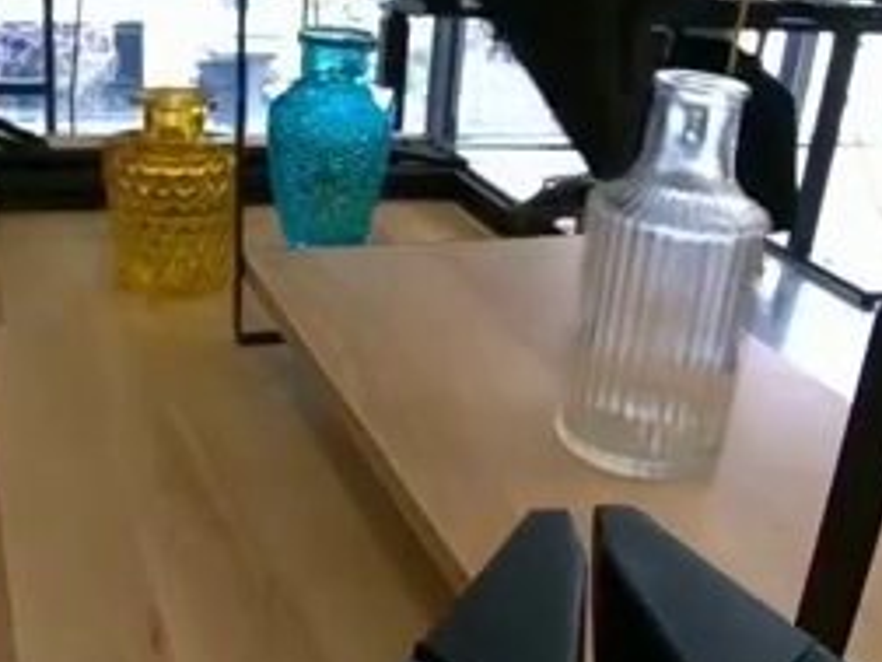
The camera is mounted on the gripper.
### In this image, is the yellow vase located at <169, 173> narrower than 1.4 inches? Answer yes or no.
No

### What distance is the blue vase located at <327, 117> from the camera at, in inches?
25.0 inches from the camera.

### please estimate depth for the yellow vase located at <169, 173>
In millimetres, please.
It's 589 millimetres away.

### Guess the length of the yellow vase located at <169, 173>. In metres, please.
Roughly 0.112 metres at its longest.

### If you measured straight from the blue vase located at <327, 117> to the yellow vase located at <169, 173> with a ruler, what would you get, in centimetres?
Close to 9.7 centimetres.

